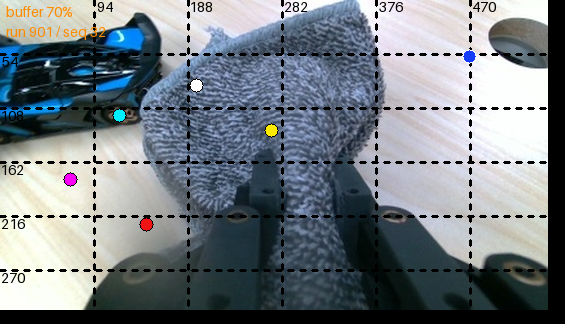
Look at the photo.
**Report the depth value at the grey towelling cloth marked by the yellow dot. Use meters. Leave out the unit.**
0.094

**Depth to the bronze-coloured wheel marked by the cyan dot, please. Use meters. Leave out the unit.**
0.181

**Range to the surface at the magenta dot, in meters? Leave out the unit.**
0.175

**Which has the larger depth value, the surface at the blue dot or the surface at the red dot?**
surface at the blue dot

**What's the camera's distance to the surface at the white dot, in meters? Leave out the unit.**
0.110

